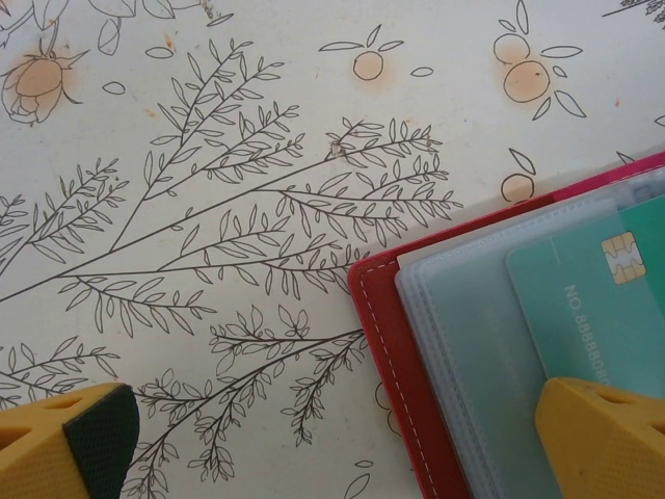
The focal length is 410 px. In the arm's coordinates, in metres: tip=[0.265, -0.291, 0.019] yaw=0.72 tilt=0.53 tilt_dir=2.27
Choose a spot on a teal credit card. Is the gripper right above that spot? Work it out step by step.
Teal credit card: pixel (589, 283)
Going straight down, the gripper lands at: (336, 387)
Error right in the image ≈ 0.060 m
Error up in the image ≈ 0.026 m
Image right, in the arm's axes = (cos(yaw), sin(yaw)) = (cos(0.72), sin(0.72)) = (0.752, 0.659)
Image up, in the arm's axes = (-sin(yaw), cos(yaw)) = (-0.659, 0.752)
Move = error right × image right + error up × image up = 0.060 × (0.752, 0.659) + 0.026 × (-0.659, 0.752) = (0.028, 0.059) m
Target = tip + move = (0.265, -0.291) + (0.028, 0.059) = (0.293, -0.232) m
Distance to move = √(0.028² + 0.059²) = 0.065 m
Lined up (within 0.02 m)? 0.065 ≥ 0.02, so no
